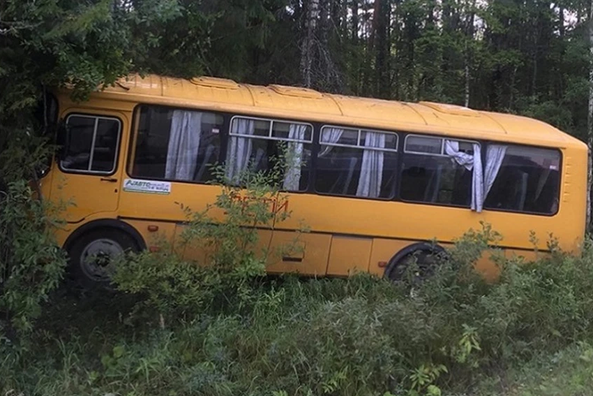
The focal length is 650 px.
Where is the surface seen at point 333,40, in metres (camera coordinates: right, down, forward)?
(0.76, -3.25, 13.34)

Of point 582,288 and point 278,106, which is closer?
point 582,288

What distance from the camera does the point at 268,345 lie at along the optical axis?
5.88 meters

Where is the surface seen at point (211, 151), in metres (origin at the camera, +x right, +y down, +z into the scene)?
(-1.04, -0.57, 7.90)

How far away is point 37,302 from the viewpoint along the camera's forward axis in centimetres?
584

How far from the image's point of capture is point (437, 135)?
8577 mm

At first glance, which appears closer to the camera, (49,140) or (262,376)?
(262,376)

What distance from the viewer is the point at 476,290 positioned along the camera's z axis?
686cm

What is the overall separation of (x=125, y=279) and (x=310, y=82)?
6917 mm

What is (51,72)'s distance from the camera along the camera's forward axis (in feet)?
20.1

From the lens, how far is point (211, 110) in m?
7.86

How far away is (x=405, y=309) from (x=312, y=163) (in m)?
2.66

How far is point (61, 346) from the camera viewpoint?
6209 mm

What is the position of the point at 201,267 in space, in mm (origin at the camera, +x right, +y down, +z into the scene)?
(-961, 704, 6506)

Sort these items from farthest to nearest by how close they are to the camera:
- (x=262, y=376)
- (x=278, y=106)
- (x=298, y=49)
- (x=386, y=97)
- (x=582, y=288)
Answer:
(x=386, y=97), (x=298, y=49), (x=278, y=106), (x=582, y=288), (x=262, y=376)

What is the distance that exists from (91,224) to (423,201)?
4178 mm

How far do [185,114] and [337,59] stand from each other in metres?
6.43

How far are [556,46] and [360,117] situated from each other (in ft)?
42.5

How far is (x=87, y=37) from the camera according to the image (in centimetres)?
594

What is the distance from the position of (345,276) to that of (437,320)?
219 cm

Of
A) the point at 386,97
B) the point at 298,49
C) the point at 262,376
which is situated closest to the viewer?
the point at 262,376

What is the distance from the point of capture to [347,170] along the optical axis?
8.31 meters
